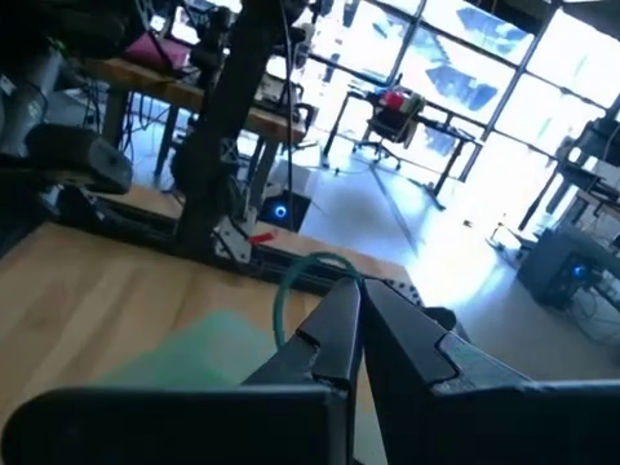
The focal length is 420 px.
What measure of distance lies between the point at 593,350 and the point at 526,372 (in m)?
0.910

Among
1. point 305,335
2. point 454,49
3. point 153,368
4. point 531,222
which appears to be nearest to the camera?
point 305,335

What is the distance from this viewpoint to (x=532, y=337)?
8.743 feet

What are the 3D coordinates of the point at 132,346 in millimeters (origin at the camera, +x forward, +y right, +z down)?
(444, -184, 119)

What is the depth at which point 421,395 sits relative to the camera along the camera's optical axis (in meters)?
0.063

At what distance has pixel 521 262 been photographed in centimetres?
369.8

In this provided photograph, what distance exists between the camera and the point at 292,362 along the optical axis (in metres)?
0.065

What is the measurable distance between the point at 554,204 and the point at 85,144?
4.677 meters

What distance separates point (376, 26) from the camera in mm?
4585

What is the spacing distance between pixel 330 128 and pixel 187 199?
4.455m

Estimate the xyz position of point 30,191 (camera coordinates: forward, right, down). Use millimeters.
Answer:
(273, -177, -26)

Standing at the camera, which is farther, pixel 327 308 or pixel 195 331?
pixel 195 331

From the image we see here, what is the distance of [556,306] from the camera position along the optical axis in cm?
324.2

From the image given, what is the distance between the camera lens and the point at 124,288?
0.515 metres

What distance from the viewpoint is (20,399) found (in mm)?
356

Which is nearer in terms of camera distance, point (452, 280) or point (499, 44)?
point (452, 280)

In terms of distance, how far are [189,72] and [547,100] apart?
447.2cm
